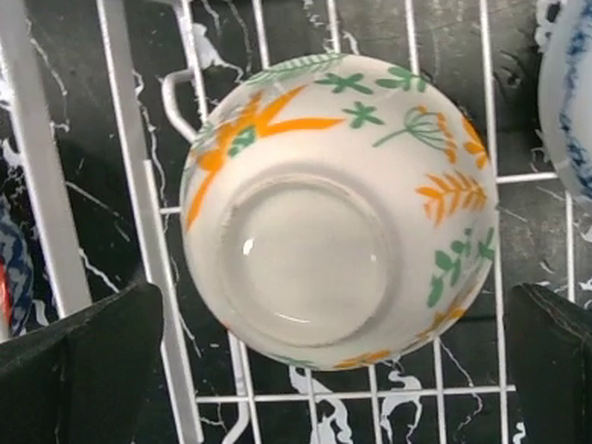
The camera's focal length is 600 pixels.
What is the Euclidean distance between the surface at (410,307) and the surface at (445,28)? 12.6 cm
What's the camera depth reading for the surface at (306,91)? 19.0 cm
Which is closer: the surface at (445,28), the surface at (168,139)? the surface at (445,28)
